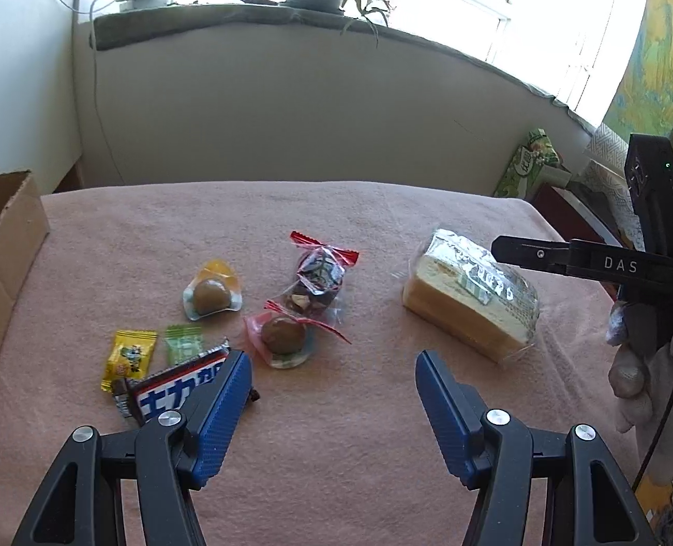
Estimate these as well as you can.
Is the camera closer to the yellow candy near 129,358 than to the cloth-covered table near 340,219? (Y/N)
Y
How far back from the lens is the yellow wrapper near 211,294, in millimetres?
190 mm
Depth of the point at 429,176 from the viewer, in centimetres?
82.0 cm
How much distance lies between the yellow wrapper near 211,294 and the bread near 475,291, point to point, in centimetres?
17.8 cm
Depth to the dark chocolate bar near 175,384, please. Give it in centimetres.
13.8 cm
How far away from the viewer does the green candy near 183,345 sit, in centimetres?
17.0 cm
